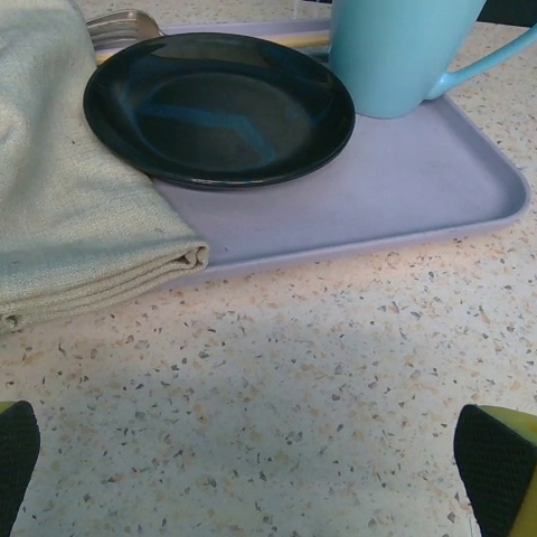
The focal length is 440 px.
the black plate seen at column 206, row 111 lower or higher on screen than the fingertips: higher
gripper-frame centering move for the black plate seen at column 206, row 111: 24 mm left, 39 mm up
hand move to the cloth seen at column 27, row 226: 88 mm left, 9 mm up, 93 mm forward
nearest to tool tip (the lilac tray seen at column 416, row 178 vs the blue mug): the lilac tray
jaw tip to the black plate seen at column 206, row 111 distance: 205 mm
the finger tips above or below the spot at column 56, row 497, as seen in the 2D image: above
